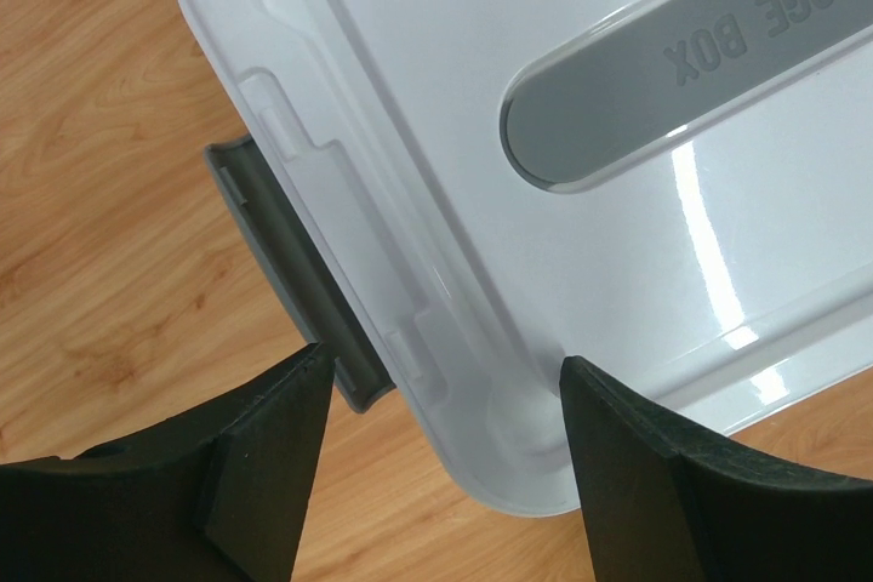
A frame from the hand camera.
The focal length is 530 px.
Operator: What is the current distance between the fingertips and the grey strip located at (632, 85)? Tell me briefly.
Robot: My estimate: 9.0 centimeters.
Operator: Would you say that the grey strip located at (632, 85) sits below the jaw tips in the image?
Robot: No.
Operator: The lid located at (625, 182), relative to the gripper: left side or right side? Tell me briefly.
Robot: Right for the lid located at (625, 182).
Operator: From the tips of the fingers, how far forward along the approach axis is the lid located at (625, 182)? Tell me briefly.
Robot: That'd be 3.4 centimeters.
